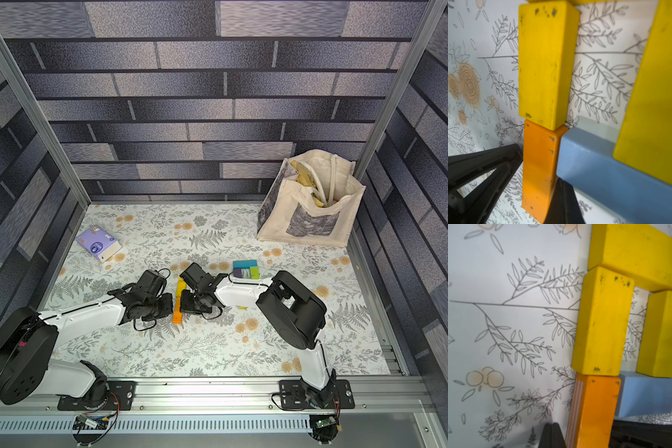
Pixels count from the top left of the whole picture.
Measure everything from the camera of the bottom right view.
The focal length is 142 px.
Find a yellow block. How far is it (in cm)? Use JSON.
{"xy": [601, 322], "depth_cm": 8.4}
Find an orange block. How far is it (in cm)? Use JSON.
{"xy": [592, 421], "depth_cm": 8.9}
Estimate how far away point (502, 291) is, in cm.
7.6
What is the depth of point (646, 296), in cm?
11.3
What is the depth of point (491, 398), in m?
0.081
